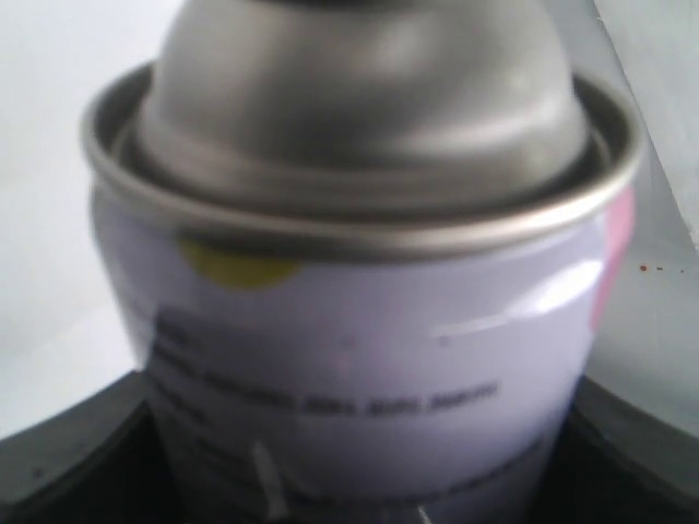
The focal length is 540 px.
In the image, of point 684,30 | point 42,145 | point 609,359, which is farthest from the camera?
point 609,359

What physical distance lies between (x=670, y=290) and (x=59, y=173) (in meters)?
0.798

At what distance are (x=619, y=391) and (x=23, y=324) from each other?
2.966ft

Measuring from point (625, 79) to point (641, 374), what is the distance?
1.495 ft

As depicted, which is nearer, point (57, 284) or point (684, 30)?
point (57, 284)

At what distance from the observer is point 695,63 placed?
23.86 inches

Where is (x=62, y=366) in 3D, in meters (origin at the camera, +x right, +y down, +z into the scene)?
(-0.099, 0.043, 0.188)

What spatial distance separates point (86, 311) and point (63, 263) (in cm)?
2.0

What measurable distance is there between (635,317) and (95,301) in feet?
2.616

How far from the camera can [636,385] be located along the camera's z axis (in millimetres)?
849

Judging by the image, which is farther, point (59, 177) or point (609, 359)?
point (609, 359)

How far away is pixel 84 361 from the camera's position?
0.194 m

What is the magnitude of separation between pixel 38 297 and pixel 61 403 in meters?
0.039

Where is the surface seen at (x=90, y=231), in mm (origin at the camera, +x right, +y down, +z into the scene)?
(-91, -3, 192)

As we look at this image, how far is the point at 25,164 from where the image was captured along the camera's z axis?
171 millimetres

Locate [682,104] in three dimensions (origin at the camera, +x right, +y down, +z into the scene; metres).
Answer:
(0.389, -0.160, 0.634)

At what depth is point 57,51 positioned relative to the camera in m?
0.177

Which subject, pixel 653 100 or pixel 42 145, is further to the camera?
pixel 653 100

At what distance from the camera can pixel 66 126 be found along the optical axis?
0.182m

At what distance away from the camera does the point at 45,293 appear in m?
0.181

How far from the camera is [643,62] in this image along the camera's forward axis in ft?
2.080

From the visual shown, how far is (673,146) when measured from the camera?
0.661 metres

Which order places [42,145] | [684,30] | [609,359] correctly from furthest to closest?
1. [609,359]
2. [684,30]
3. [42,145]
